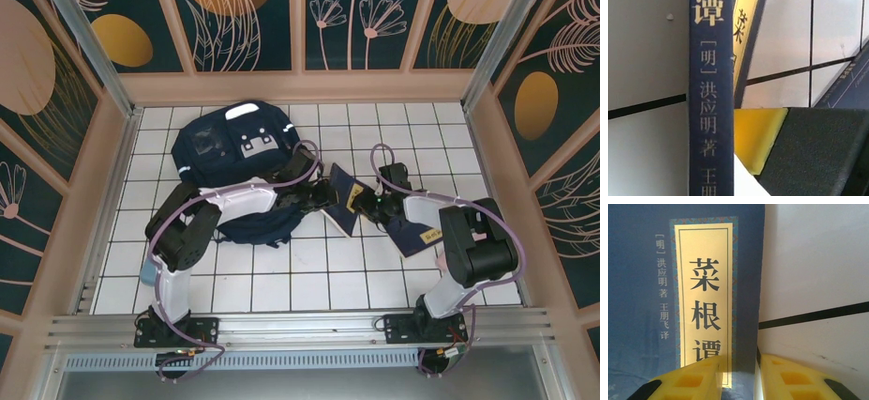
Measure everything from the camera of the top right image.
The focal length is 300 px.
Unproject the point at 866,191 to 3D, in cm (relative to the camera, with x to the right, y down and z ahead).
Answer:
(5.3, 3.9, 13.0)

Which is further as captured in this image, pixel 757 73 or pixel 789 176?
pixel 757 73

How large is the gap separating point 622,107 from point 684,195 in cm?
6.5

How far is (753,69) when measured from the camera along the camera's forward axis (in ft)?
0.656

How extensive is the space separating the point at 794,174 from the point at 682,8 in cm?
9.6

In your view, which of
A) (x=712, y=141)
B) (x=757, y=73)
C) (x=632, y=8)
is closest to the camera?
(x=712, y=141)

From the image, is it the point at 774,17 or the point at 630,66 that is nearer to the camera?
the point at 630,66

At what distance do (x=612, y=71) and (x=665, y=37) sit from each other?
0.106 ft

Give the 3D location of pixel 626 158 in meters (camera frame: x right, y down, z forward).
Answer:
(-0.053, 0.028, 0.138)

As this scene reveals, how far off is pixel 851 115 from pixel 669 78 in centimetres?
8.6

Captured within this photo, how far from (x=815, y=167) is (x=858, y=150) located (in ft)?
0.061

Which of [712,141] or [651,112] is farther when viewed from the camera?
[651,112]

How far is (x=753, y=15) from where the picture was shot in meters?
0.162

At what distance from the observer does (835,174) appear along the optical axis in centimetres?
12.8

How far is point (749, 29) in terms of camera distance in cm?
16.0

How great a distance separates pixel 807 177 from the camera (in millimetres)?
131

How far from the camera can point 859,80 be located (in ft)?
1.039

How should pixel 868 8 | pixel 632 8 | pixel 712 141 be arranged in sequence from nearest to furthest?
pixel 712 141
pixel 632 8
pixel 868 8

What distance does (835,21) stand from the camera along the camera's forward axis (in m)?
0.277

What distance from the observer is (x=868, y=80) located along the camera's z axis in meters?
0.337

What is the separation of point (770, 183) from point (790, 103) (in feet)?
0.371

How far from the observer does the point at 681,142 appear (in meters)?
0.162

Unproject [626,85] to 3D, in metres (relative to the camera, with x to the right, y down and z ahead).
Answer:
(-0.051, -0.006, 0.134)
